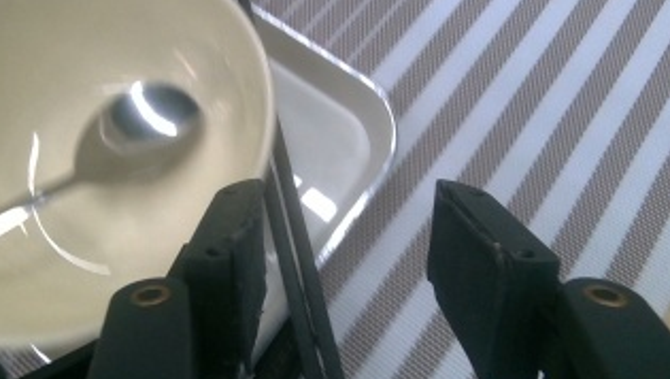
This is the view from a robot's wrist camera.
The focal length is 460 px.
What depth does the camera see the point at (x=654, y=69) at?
From where the picture was taken, the point at (x=654, y=69) is about 22.5 cm away.
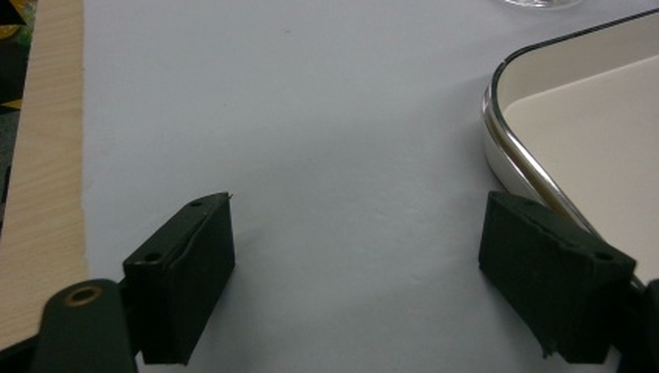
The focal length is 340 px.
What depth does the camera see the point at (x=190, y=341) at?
From where the picture was taken, the point at (x=190, y=341) is about 7.1 cm away.
